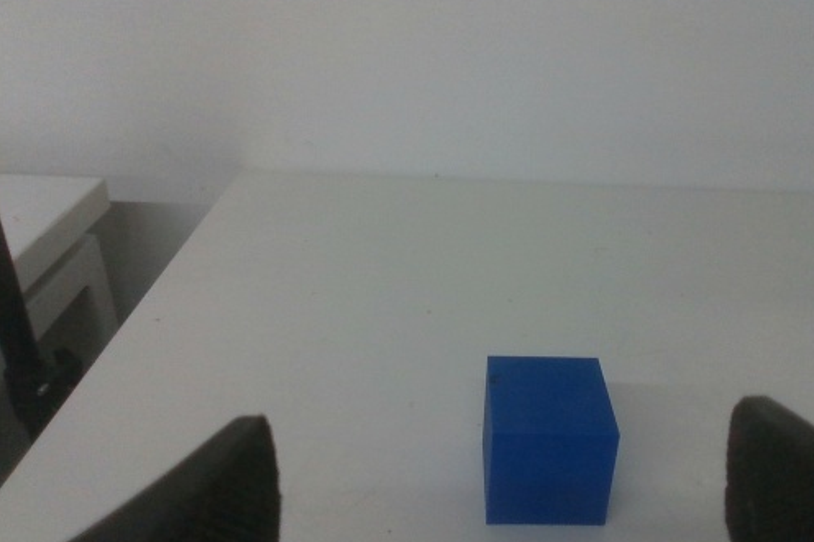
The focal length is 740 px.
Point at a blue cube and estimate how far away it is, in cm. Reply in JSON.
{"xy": [552, 432], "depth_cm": 28.5}
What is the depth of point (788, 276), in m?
0.513
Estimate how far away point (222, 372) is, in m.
0.402
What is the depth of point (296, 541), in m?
0.305
